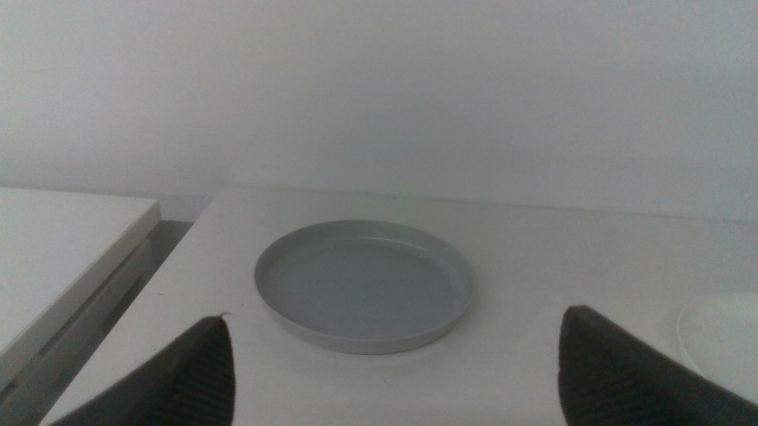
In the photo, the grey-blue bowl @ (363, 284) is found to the left of the gripper.
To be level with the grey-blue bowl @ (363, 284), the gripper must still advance 30.9 cm.
